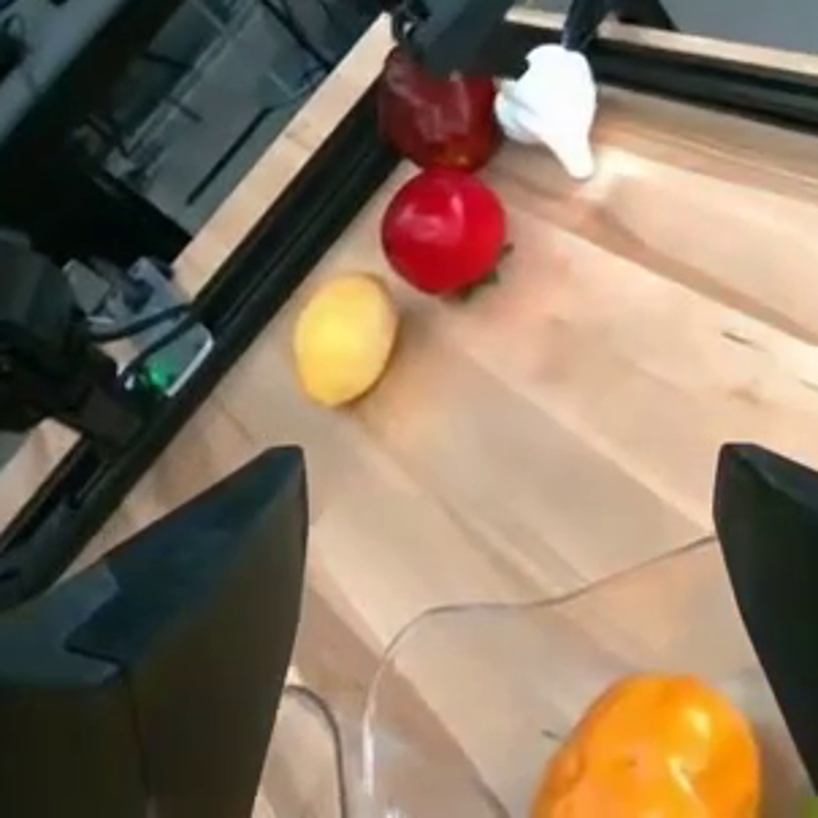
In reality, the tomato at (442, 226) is 6.8 centimetres wide.
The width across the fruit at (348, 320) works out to 5.7 centimetres.
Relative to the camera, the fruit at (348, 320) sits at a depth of 49.3 centimetres.
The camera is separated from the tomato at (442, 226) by 48.1 centimetres.
